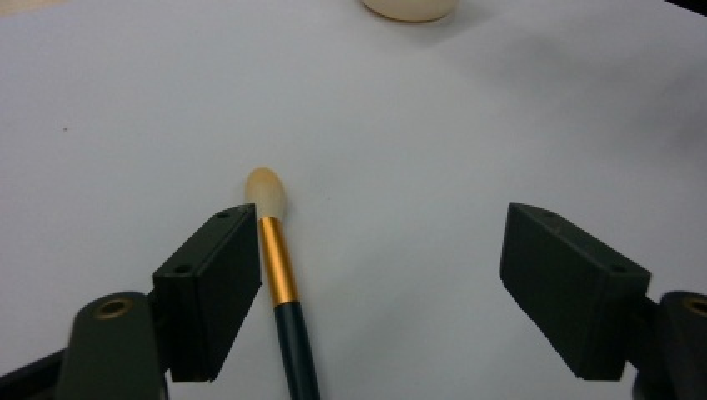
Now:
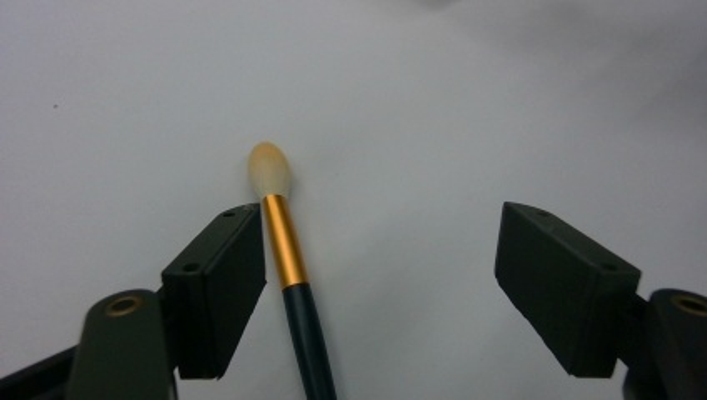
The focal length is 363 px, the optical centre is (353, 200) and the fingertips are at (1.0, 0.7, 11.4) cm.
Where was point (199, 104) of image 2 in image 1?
[200, 129]
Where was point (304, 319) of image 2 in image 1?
[294, 335]
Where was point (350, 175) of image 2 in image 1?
[343, 200]
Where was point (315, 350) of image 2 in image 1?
[305, 366]
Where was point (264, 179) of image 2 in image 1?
[260, 201]
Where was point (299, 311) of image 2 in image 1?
[290, 328]
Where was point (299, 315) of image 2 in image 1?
[289, 332]
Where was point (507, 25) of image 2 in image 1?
[494, 62]
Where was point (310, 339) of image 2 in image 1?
[300, 355]
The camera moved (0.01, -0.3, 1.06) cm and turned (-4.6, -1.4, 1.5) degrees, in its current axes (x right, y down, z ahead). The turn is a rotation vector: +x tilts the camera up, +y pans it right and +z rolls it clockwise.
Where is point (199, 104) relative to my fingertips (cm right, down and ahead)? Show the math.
Match in image 1: (200, 129)
Lens distortion: small
Without the rotation = (200, 129) rotated by (4.6, 1.4, -1.5) degrees = (205, 103)
Parallax in x = 205 − 199 = 6 px, too small to triangulate
Depth ≈ 21.9 cm
Right of the camera = (x − centre x) × depth ÷ focal length = (199 − 353) × 21.9 ÷ 363 = -9.3 cm
Down from the camera = (y − centre y) × depth ÷ focal length = (104 − 200) × 21.9 ÷ 363 = -5.8 cm
Offset = (right, down, depth) − fingertips = (-9.3, -5.8, 21.9) − (1.0, 0.7, 11.4) = (-10.3, -6.5, 10.5) cm
If I closed now, would that point be between the fingertips? no
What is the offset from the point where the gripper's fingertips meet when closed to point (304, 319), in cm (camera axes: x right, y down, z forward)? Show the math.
Match in image 1: (294, 335)
Lens distortion: small
Without the rotation = (294, 335) rotated by (4.6, 1.4, -1.5) degrees = (308, 304)
Parallax in y = 304 − 319 = -15 px
Pixels from centre = 304 − 200 = 104 px
Depth = (focal length × move down − pixels from centre × move ahead) ÷ parallax = (363 × (-0.3) − 104 × 1.06) ÷ (-15) = (-108.9 − 110.24) ÷ (-15) = -219.14 ÷ (-15) = 14.6 cm
Right of the camera = (x − centre x) × depth ÷ focal length = (304 − 353) × 14.6 ÷ 363 = -2.0 cm
Down from the camera = (y − centre y) × depth ÷ focal length = (319 − 200) × 14.6 ÷ 363 = 4.8 cm
Offset = (right, down, depth) − fingertips = (-2.0, 4.8, 14.6) − (1.0, 0.7, 11.4) = (-3.0, 4.1, 3.2) cm
If I closed now, would that point be between the fingertips? no
